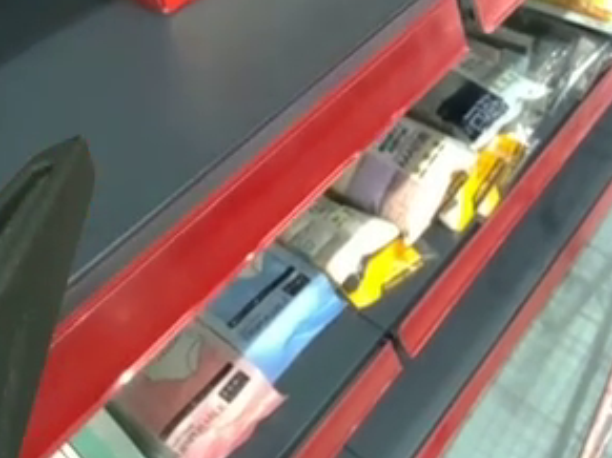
Prompt: I need to know: is the spot at (598, 1) over 48 cm from the camera?
Response: Yes.

Prompt: The spot at (123, 240) — depth?
Response: As far as I can tell, the spot at (123, 240) is 26.8 cm from the camera.

Prompt: Judging by depth only, is the spot at (537, 330) nearer to the viewer than the spot at (230, 13)?
Response: No.

